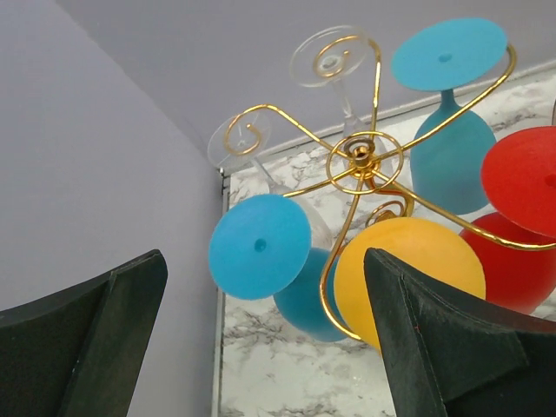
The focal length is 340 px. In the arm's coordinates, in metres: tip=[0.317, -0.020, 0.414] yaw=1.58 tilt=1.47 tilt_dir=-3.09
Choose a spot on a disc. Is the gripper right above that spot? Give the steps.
Disc: pixel (259, 248)
Spot straight below the gripper: (385, 378)
Gap right in the image ≈ -0.034 m
Gap up in the image ≈ 0.041 m
Image right, in the arm's axes = (cos(yaw), sin(yaw)) = (cos(1.58), sin(1.58)) = (-0.009, 1.000)
Image up, in the arm's axes = (-sin(yaw), cos(yaw)) = (-1.000, -0.009)
Move = gap right × image right + gap up × image up = -0.034 × (-0.009, 1.000) + 0.041 × (-1.000, -0.009) = (-0.041, -0.034) m
New position = tip + move = (0.317, -0.020) + (-0.041, -0.034) = (0.276, -0.054) m
Length of the move = √((-0.041)² + (-0.034)²) = 0.053 m
Lined up (within 0.02 m)? 0.053 ≥ 0.02, so no
